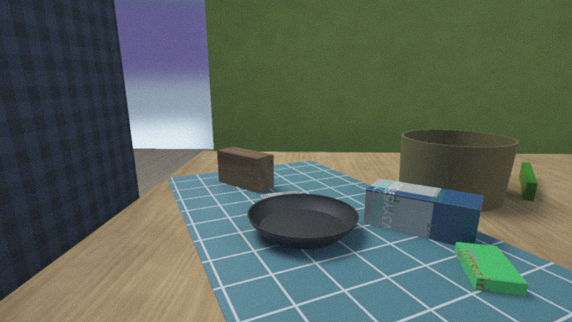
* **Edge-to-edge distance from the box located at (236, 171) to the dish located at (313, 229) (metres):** 0.067 meters
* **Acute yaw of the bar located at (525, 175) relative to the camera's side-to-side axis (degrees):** 58°
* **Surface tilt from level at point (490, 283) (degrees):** 88°
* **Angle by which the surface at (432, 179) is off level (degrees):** 88°
